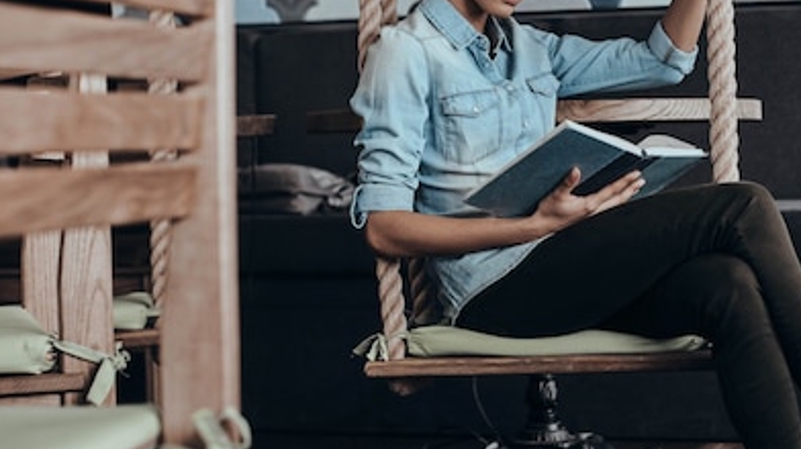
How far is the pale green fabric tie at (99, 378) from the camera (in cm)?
176.2
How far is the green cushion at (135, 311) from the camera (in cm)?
228.1
